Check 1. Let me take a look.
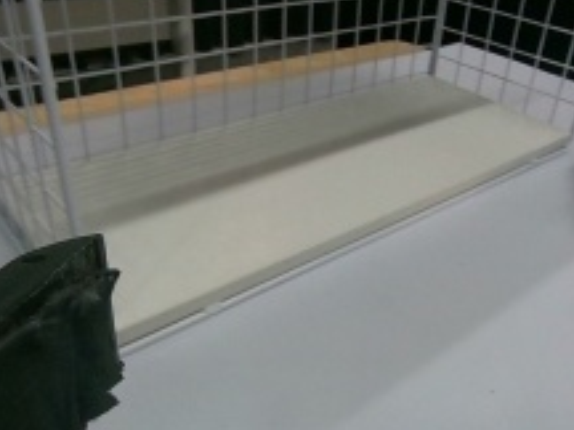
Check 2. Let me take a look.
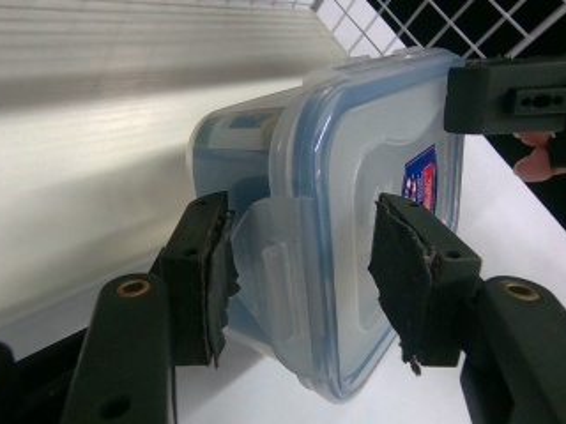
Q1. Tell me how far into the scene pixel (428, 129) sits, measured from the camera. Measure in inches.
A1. 5.7

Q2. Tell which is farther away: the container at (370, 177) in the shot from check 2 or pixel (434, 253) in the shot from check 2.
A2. container at (370, 177) in the shot from check 2

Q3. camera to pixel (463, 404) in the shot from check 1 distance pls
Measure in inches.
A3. 9.4

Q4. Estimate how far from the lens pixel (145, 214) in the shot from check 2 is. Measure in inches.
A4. 6.3

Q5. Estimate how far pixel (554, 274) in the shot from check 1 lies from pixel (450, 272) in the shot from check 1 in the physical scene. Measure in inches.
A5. 2.4

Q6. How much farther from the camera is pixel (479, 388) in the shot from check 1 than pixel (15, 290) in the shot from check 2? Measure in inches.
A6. 4.9

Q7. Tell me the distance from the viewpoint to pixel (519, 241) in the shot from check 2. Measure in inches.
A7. 14.1

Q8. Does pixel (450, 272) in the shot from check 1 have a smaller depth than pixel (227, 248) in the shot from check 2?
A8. No

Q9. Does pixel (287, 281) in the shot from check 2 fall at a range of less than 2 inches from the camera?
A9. No

